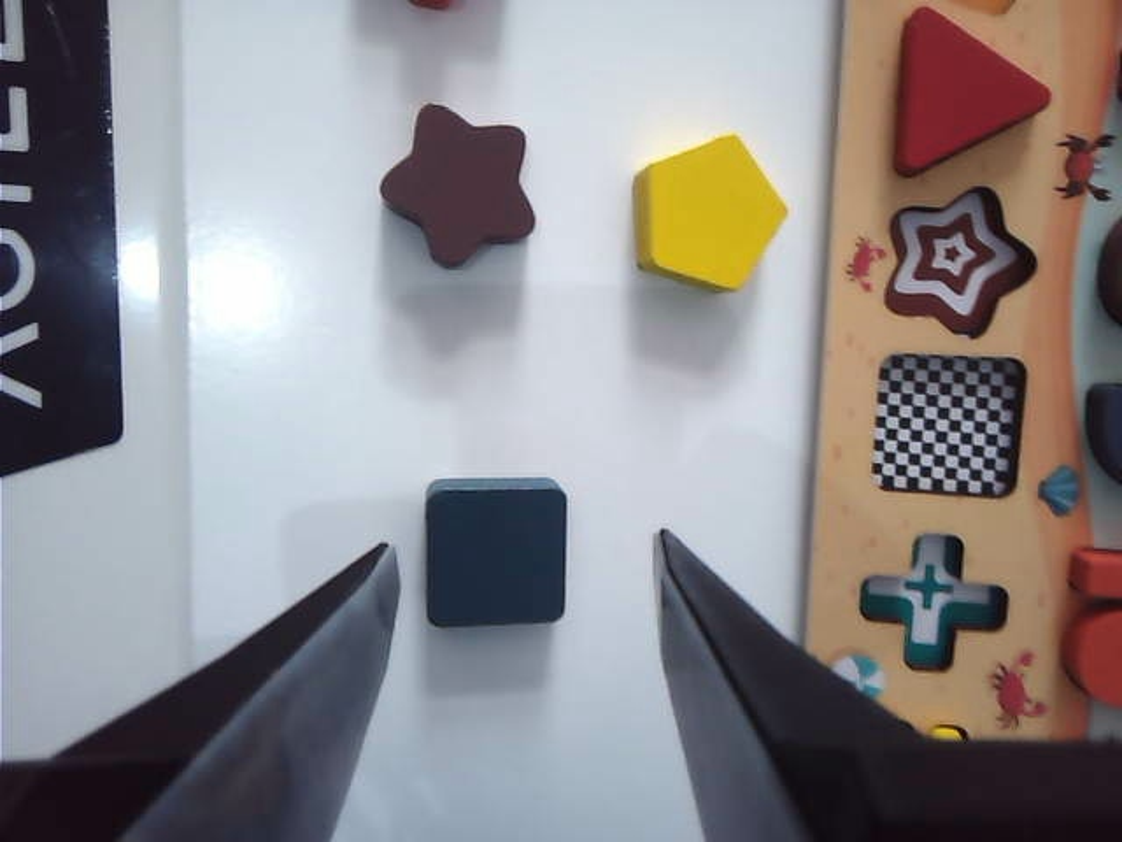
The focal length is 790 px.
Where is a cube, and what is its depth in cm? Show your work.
Location: (495, 553)
Opposite edges: (496, 478), (496, 625)
Size in pixels = 625 - 478 = 147 px
True size ≈ 3.6 cm
Depth = focal length × true size / size in pixels = 790 × 3.6 / 147 = 19.3 cm
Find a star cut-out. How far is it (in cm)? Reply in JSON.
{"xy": [951, 262], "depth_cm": 20.4}
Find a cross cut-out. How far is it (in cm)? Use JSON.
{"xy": [933, 602], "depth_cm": 21.6}
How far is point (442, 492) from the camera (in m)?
0.188
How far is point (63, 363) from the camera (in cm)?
18.3
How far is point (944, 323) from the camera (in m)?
0.204
